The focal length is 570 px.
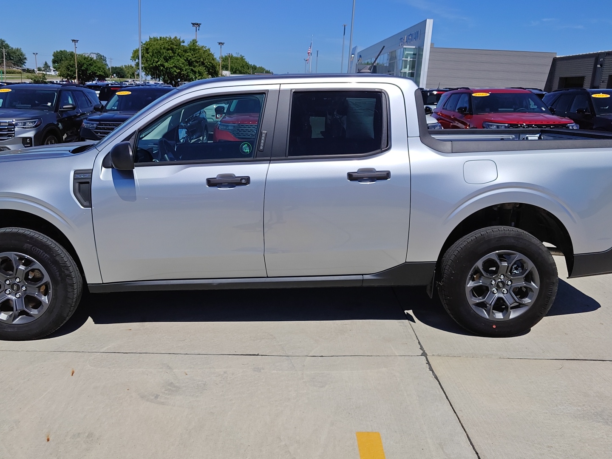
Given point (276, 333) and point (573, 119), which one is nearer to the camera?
point (276, 333)

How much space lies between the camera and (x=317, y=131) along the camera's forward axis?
4131 mm

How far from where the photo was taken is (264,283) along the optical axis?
4210 millimetres

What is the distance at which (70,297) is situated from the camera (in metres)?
4.08

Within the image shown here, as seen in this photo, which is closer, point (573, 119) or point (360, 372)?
point (360, 372)

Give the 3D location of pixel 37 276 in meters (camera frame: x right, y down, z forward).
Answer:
(-1.99, 0.35, 4.12)

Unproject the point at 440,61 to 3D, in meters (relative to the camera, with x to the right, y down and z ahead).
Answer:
(12.66, -15.91, 54.01)

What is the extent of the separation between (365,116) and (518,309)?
1847 mm

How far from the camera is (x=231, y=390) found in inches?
138

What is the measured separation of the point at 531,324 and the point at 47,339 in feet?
12.0

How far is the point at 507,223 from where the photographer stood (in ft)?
15.0

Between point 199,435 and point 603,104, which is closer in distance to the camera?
point 199,435

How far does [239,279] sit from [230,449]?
1.46 m

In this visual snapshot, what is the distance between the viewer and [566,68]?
4765cm

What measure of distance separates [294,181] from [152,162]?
103cm

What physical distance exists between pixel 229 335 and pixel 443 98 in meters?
12.6

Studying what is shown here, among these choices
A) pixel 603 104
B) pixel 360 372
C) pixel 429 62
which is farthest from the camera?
pixel 429 62

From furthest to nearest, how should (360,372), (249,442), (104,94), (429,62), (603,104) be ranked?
(429,62), (104,94), (603,104), (360,372), (249,442)

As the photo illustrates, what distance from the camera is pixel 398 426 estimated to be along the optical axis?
10.5 ft

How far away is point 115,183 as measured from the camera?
13.0 ft

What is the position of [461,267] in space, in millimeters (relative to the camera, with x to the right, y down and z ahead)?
(1134, 281, 4170)

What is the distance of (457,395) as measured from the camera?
352 cm

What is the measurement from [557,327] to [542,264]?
0.73 meters
